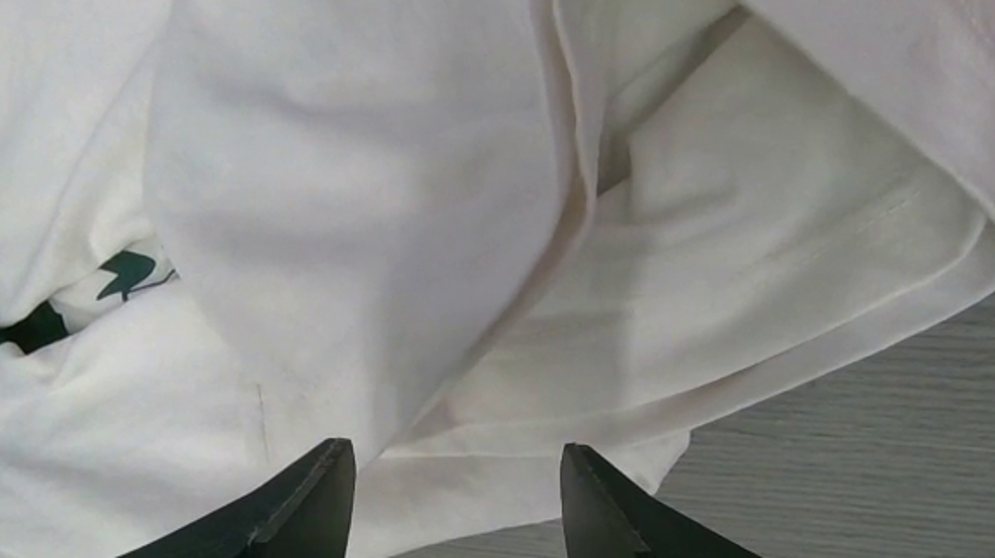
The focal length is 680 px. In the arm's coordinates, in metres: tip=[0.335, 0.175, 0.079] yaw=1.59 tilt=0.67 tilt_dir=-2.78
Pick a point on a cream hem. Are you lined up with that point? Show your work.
Cream hem: pixel (741, 308)
Spot straight below the gripper: (505, 391)
Error right in the image: about 0.065 m
Error up in the image: about 0.028 m
Image right, in the arm's axes = (cos(yaw), sin(yaw)) = (cos(1.59), sin(1.59)) = (-0.019, 1.000)
Image up, in the arm's axes = (-sin(yaw), cos(yaw)) = (-1.000, -0.019)
Move = error right * image right + error up * image up = 0.065 * (-0.019, 1.000) + 0.028 * (-1.000, -0.019) = (-0.029, 0.064) m
Target = tip + move = (0.335, 0.175) + (-0.029, 0.064) = (0.306, 0.239) m
Distance to move = sqrt((-0.029)^2 + 0.064^2) = 0.070 m
Lined up (within 0.02 m)? 0.070 >= 0.02, so no
